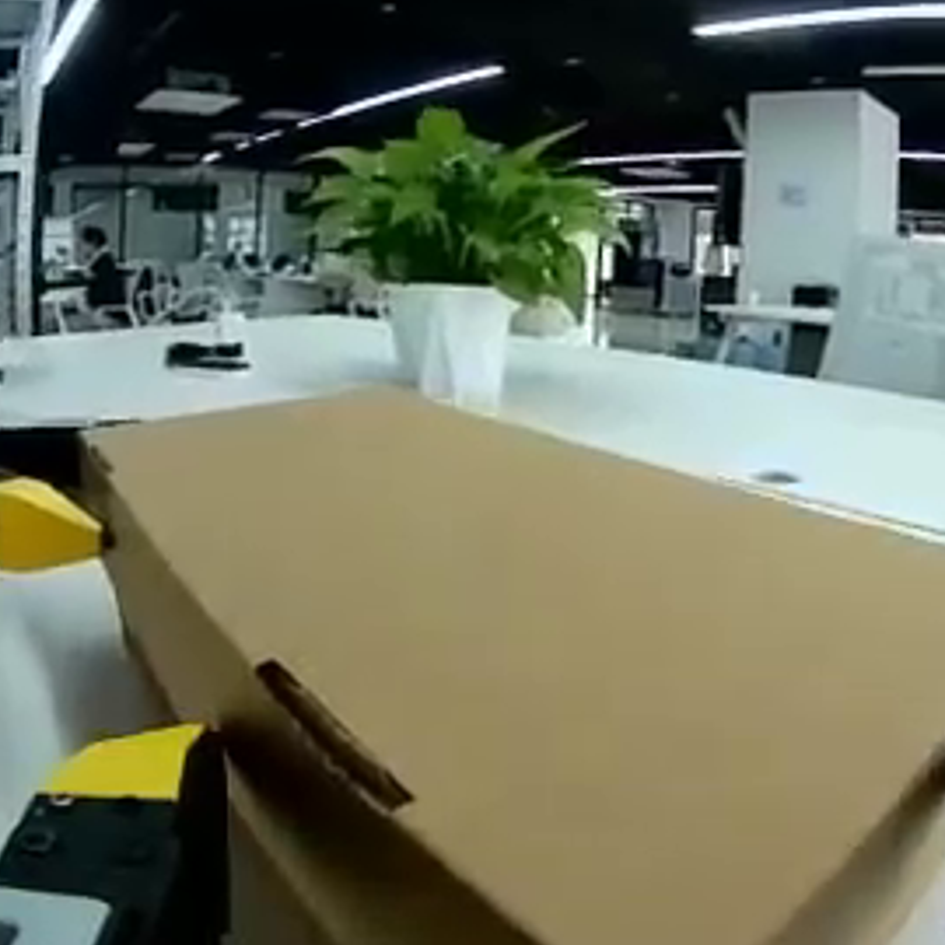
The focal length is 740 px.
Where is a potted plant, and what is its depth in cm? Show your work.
Pixel: (456, 222)
Endpoints: (388, 287), (598, 182)
Span in pixels = sqrt((598 - 388)**2 + (287 - 182)**2) = 235 px
Real span ~ 27.7 cm
Depth = focal length * real span / span in pixels = 740 * 27.7 / 235 = 87.2 cm
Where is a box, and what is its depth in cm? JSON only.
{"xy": [589, 729], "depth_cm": 9.8}
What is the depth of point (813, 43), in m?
4.153
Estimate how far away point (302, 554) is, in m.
0.149
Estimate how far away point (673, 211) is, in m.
5.326
